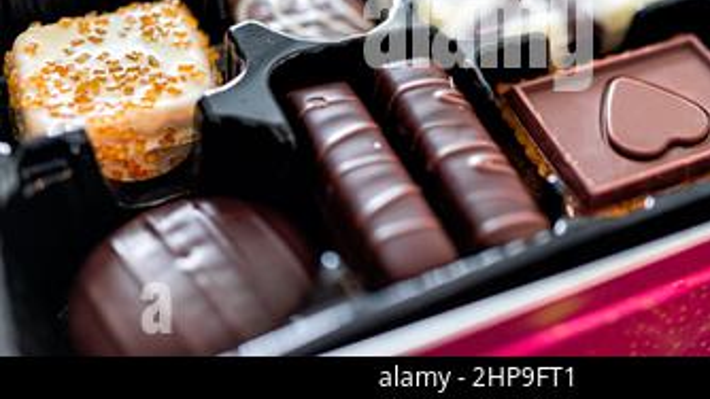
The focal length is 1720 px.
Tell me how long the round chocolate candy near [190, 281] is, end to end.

1.0 inches.

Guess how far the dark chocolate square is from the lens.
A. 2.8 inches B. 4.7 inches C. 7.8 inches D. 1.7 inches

C

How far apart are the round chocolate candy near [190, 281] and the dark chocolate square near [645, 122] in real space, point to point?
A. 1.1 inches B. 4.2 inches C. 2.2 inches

C

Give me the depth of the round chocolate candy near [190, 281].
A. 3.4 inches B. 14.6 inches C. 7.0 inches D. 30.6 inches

C

